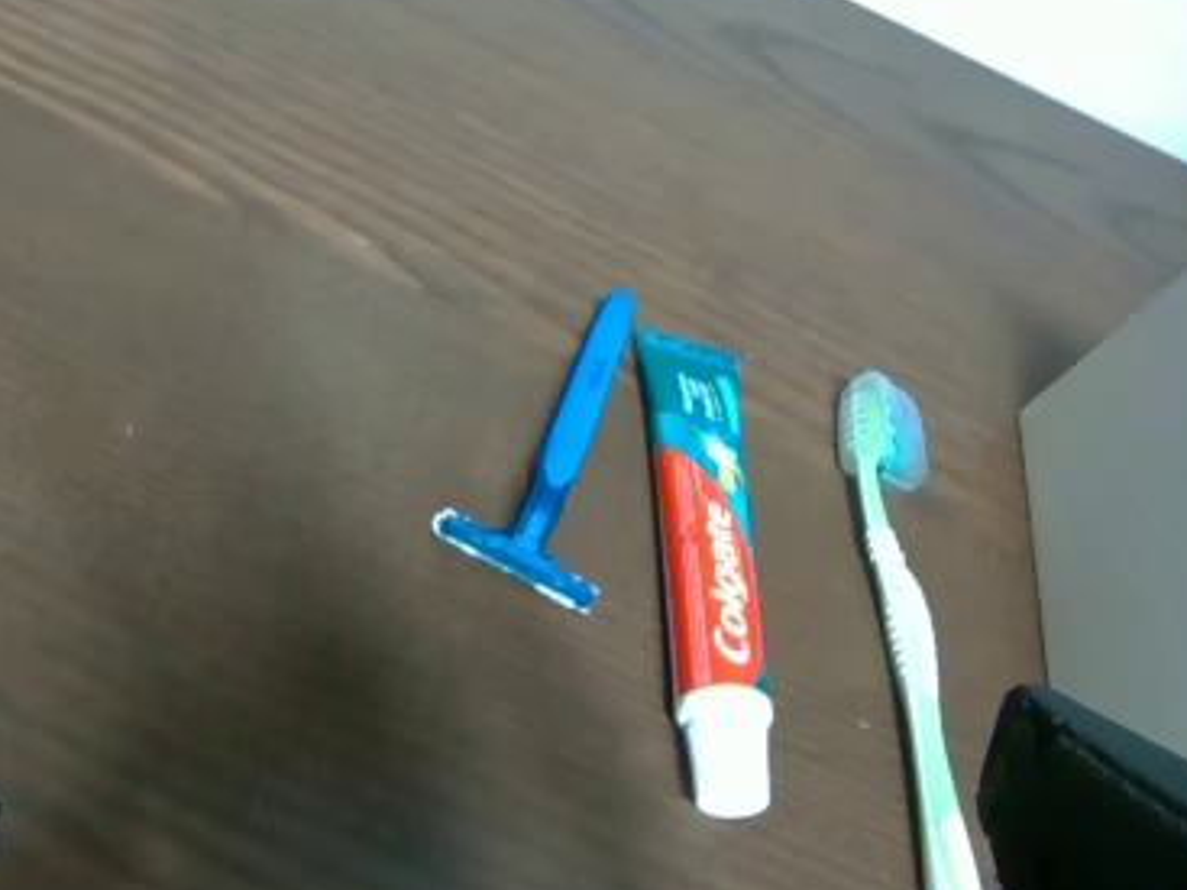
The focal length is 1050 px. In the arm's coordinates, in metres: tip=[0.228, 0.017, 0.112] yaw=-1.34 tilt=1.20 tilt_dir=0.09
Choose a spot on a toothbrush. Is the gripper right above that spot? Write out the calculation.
Toothbrush: pixel (884, 454)
Going straight down, the gripper lands: below the picture
Error right in the picture ≈ 0.179 m
Error up in the picture ≈ 0.159 m
Picture right, in the arm's axes = (cos(yaw), sin(yaw)) = (cos(-1.34), sin(-1.34)) = (0.229, -0.973)
Picture up, in the arm's axes = (-sin(yaw), cos(yaw)) = (0.973, 0.229)
Move = error right × picture right + error up × picture up = 0.179 × (0.229, -0.973) + 0.159 × (0.973, 0.229) = (0.196, -0.138) m
Goal = tip + move = (0.228, 0.017) + (0.196, -0.138) = (0.424, -0.121) m
Distance to move = √(0.196² + (-0.138)²) = 0.240 m
Lined up (within 0.02 m)? 0.240 ≥ 0.02, so no
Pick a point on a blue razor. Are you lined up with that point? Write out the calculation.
Blue razor: pixel (509, 551)
Going straight down, the gripper lands: below the picture
Error right in the picture ≈ 0.056 m
Error up in the picture ≈ 0.103 m
Picture right, in the arm's axes = (cos(yaw), sin(yaw)) = (cos(-1.34), sin(-1.34)) = (0.229, -0.973)
Picture up, in the arm's axes = (-sin(yaw), cos(yaw)) = (0.973, 0.229)
Move = error right × picture right + error up × picture up = 0.056 × (0.229, -0.973) + 0.103 × (0.973, 0.229) = (0.113, -0.031) m
Goal = tip + move = (0.228, 0.017) + (0.113, -0.031) = (0.341, -0.014) m
Distance to move = √(0.113² + (-0.031)²) = 0.117 m
Lined up (within 0.02 m)? 0.117 ≥ 0.02, so no
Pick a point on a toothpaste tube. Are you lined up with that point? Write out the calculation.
Toothpaste tube: pixel (690, 373)
Going straight down, the gripper lands: below the picture
Error right in the picture ≈ 0.113 m
Error up in the picture ≈ 0.173 m
Picture right, in the arm's axes = (cos(yaw), sin(yaw)) = (cos(-1.34), sin(-1.34)) = (0.229, -0.973)
Picture up, in the arm's axes = (-sin(yaw), cos(yaw)) = (0.973, 0.229)
Move = error right × picture right + error up × picture up = 0.113 × (0.229, -0.973) + 0.173 × (0.973, 0.229) = (0.194, -0.070) m
Goal = tip + move = (0.228, 0.017) + (0.194, -0.070) = (0.422, -0.053) m
Distance to move = √(0.194² + (-0.070)²) = 0.206 m
Lined up (within 0.02 m)? 0.206 ≥ 0.02, so no
